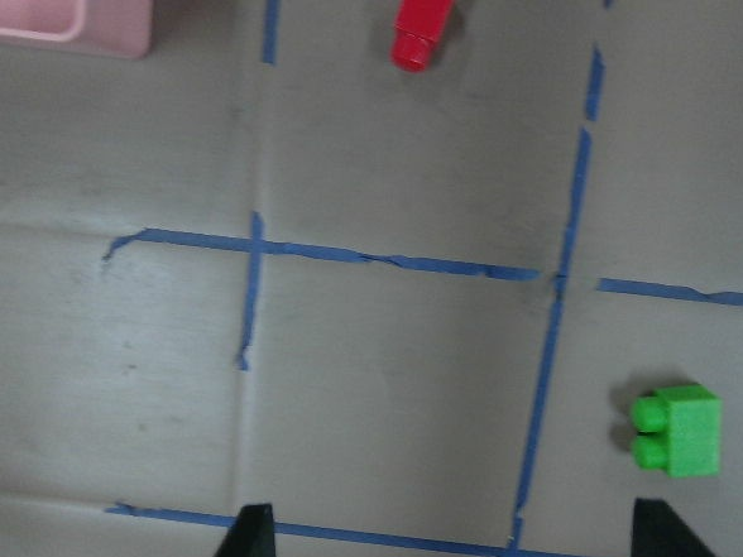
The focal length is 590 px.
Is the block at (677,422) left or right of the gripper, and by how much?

19.0 cm right

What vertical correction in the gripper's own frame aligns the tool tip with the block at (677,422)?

6.3 cm down

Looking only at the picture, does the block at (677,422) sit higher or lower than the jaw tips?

higher

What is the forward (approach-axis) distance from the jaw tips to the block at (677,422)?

27.6 cm

